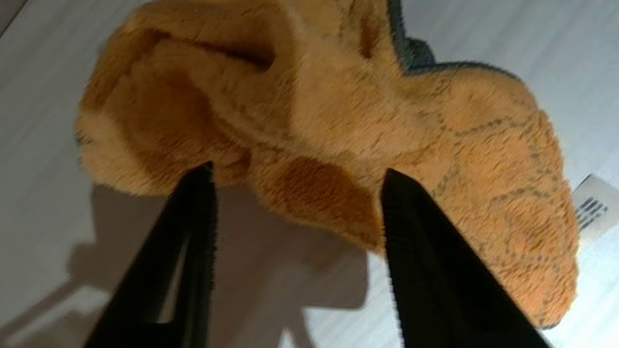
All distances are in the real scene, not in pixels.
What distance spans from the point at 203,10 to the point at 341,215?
8.9 centimetres

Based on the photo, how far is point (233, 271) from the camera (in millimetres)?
226

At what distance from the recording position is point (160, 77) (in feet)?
0.55

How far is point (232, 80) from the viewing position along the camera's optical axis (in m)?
0.16

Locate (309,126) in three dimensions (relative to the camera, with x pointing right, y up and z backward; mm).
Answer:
(-1, 15, -159)

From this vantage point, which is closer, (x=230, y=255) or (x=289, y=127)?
(x=289, y=127)

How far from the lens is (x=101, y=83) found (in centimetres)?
16.8

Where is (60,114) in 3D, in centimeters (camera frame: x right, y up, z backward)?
(-12.0, 2.9, -22.6)

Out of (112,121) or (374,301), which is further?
(374,301)

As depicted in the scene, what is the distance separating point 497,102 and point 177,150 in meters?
0.12

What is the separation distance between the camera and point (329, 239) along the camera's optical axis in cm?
22.5

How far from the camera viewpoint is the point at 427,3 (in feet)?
0.72

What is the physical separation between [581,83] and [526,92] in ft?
0.11

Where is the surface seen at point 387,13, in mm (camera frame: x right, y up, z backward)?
(30, 63, -200)

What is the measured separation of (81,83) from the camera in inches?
8.88

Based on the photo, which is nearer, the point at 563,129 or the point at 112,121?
the point at 112,121

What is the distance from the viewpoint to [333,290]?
8.87 inches

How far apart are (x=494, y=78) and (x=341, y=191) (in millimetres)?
75

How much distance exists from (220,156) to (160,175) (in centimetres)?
2.3

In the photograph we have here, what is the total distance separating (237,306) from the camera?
0.742 ft

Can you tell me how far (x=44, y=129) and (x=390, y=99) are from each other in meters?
0.16
